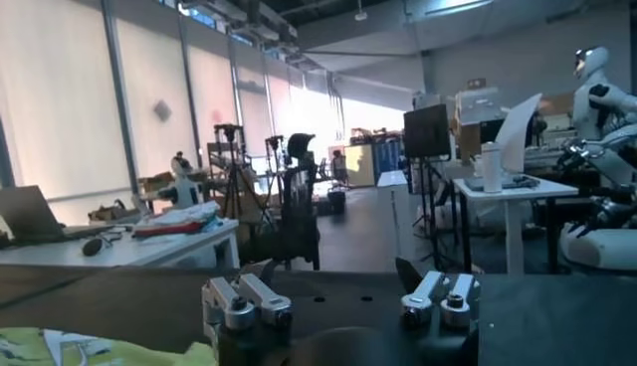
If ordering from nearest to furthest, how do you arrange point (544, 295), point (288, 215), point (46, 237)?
point (544, 295), point (46, 237), point (288, 215)

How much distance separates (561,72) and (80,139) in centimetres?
795.3

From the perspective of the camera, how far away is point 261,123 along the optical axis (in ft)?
20.962

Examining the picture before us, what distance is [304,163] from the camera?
2154 mm

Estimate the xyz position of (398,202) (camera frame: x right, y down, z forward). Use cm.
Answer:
(29.5, 5.2, 123.3)

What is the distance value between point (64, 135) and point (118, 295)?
3685 millimetres

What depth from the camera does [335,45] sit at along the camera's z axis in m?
6.468

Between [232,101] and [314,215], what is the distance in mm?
4201

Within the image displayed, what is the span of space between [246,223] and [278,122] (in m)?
4.929

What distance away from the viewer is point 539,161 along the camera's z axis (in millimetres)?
2803

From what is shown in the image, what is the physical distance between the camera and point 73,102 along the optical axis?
354.0 centimetres

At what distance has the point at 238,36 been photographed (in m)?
5.939

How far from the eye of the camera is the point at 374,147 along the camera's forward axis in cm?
679.4

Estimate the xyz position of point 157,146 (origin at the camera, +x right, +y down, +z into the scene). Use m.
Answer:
(-2.225, -0.572, 4.464)

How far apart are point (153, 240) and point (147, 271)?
38.6 centimetres

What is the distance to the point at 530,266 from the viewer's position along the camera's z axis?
7.807 ft

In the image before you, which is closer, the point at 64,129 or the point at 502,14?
the point at 64,129

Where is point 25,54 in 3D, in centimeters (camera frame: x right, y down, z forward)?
(-288.1, -131.1, 317.6)

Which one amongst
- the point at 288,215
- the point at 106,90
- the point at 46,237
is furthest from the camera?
the point at 106,90

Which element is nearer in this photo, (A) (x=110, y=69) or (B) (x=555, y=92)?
(A) (x=110, y=69)

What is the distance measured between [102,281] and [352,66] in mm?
6655

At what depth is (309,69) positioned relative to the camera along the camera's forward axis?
687.4 centimetres

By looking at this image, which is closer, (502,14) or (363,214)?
(363,214)
